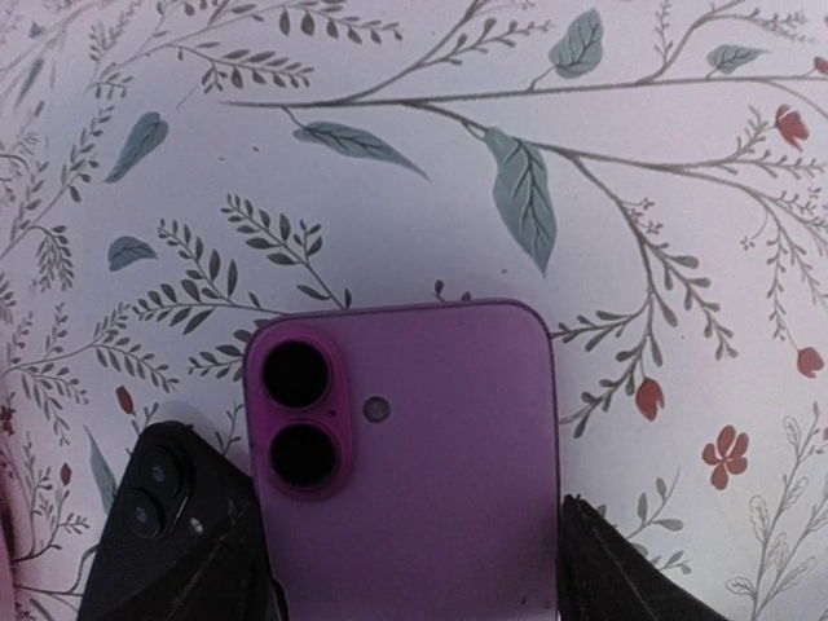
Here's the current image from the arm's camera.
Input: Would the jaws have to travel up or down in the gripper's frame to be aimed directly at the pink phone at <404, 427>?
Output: up
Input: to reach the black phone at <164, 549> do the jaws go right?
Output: no
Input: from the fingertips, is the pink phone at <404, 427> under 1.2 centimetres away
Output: no
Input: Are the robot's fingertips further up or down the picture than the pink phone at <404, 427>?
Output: down
